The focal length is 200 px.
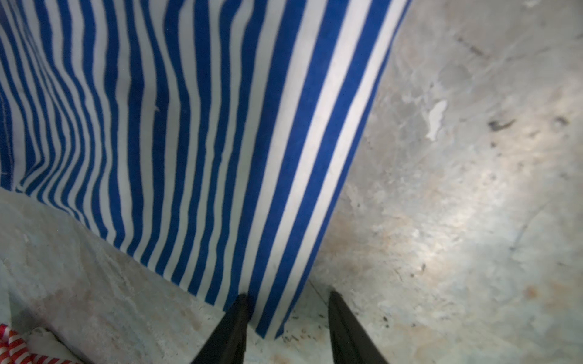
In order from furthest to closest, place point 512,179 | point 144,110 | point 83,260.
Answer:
point 83,260
point 144,110
point 512,179

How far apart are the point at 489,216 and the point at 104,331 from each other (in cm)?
27.6

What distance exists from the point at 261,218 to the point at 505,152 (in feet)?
0.291

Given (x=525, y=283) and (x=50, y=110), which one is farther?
(x=50, y=110)

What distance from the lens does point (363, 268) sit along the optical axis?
0.088 metres

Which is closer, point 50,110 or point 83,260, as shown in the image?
point 50,110

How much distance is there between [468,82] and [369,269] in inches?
2.81

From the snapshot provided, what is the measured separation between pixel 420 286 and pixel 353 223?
0.118 feet

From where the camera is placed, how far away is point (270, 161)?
0.083 metres

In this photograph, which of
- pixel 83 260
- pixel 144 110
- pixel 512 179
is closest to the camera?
pixel 512 179

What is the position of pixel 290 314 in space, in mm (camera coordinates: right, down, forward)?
(1, 63, 107)

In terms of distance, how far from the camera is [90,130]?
0.334 ft

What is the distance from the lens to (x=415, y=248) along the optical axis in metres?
0.080

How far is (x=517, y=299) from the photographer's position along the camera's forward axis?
0.075 m

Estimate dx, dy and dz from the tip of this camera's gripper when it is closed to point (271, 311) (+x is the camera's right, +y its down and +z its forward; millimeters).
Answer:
(-8, 10, 12)

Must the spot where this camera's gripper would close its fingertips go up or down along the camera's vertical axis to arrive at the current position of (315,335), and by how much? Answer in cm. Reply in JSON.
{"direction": "down", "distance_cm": 2.3}

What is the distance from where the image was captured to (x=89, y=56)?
0.087 m

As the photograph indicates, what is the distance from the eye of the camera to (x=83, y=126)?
0.337ft

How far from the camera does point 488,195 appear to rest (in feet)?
0.225

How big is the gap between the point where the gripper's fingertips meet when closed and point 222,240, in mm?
42

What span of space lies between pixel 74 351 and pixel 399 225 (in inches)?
12.55

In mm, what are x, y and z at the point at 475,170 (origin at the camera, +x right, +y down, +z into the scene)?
(62, -5, 68)

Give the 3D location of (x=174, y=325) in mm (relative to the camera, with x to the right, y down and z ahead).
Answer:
(-79, 91, 142)

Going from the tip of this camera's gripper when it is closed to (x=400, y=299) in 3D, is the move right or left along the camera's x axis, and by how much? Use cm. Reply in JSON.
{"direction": "right", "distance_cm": 4.9}

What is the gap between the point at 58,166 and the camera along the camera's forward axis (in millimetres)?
121

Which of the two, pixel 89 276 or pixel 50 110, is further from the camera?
pixel 89 276
